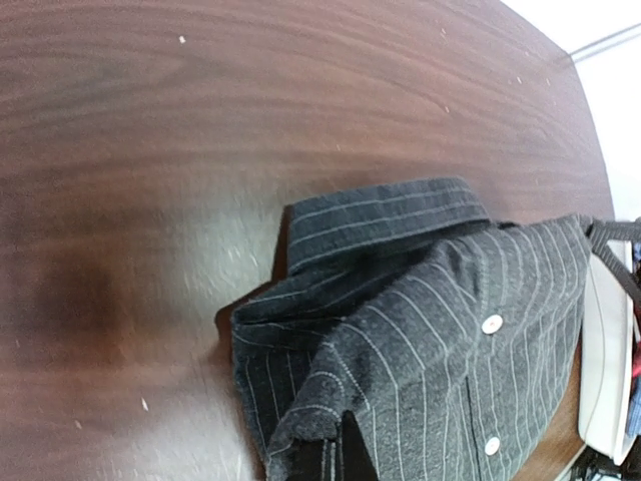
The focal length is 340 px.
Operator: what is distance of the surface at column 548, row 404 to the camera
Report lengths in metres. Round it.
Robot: About 0.21 metres.
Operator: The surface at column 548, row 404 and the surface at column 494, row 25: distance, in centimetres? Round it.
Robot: About 43 centimetres.
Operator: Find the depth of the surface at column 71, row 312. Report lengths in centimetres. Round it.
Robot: About 13 centimetres.
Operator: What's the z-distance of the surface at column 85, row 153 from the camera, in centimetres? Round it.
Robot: About 13 centimetres.
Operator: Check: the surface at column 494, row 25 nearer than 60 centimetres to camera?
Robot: Yes.
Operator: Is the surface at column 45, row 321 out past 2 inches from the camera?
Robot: Yes.
